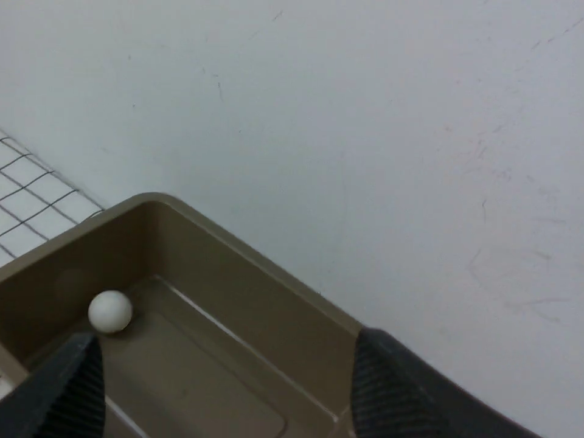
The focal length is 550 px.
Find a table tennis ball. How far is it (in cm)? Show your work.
Position in the image: (109, 312)
Edge pixels: (90, 321), (129, 302)
Size in pixels = √((129 − 90)² + (321 − 302)²) = 43 px
Physical size ≈ 4.1 cm
Depth = focal length × physical size / size in pixels = 550 × 4.1 / 43 = 52.4 cm
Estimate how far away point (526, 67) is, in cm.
28.0
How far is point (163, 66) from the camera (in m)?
0.471
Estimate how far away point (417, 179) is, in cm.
35.9
